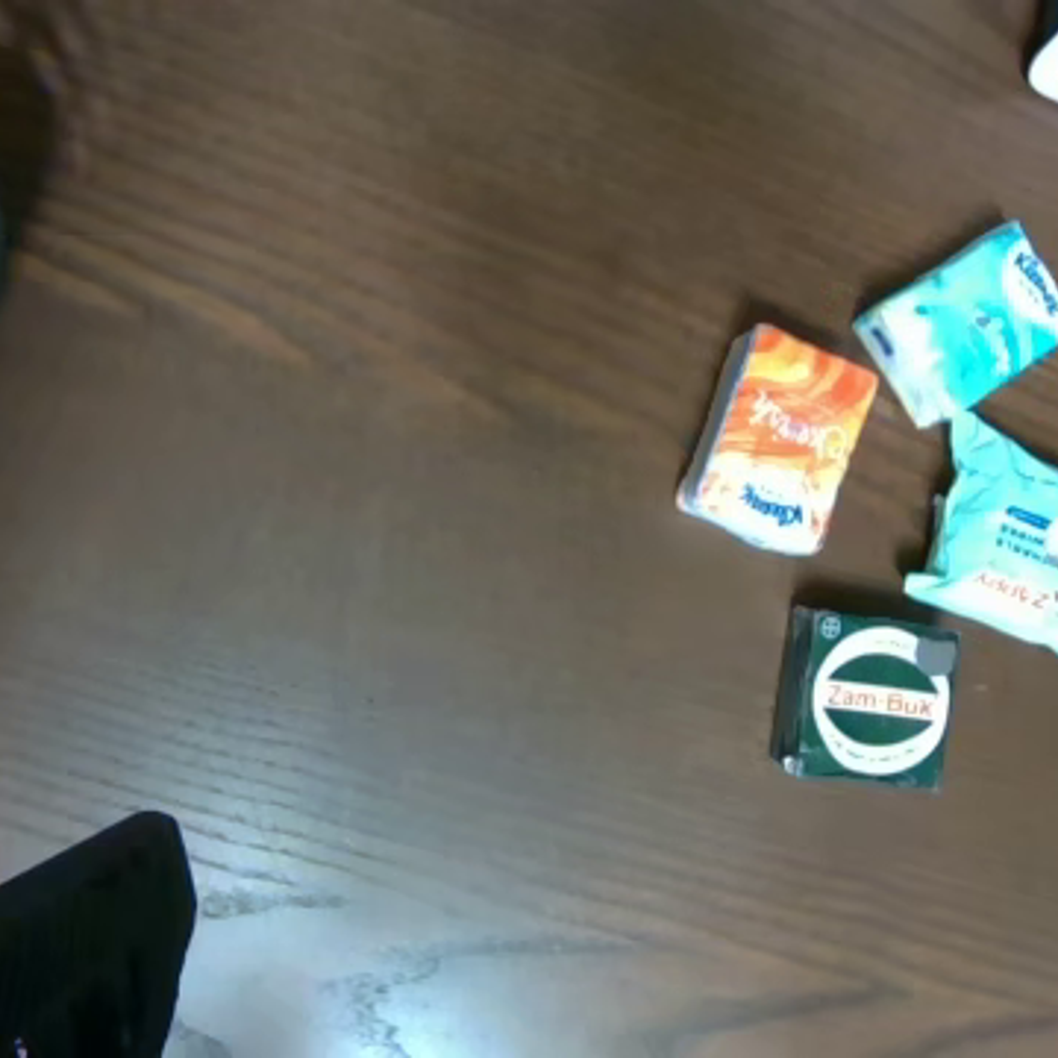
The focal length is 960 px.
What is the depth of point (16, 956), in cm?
7.4
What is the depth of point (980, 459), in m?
0.375
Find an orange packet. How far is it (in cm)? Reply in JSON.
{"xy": [792, 401], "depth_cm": 35.1}
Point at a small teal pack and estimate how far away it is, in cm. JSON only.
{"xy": [962, 333], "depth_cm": 36.7}
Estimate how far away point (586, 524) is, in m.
0.362
